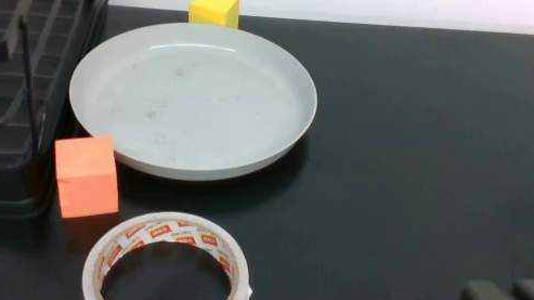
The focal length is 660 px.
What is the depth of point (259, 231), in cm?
46.2
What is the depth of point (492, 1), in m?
0.731
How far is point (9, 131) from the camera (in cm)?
48.6
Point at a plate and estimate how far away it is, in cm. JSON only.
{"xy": [195, 101], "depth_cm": 56.1}
